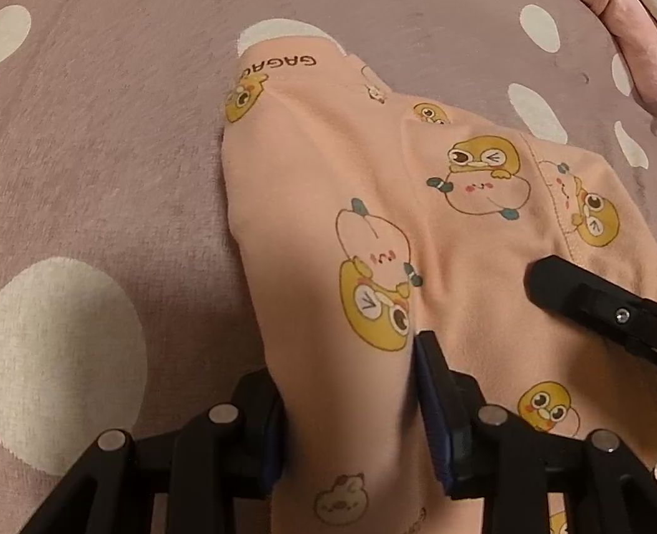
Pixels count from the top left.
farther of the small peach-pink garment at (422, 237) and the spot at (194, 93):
the spot at (194, 93)
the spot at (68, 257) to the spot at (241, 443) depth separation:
4 cm
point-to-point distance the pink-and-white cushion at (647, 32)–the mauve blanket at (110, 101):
62 cm
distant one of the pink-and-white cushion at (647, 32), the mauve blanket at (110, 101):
the pink-and-white cushion
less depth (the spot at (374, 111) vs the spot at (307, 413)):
the spot at (307, 413)
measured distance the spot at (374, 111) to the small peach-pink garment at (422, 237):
5 cm
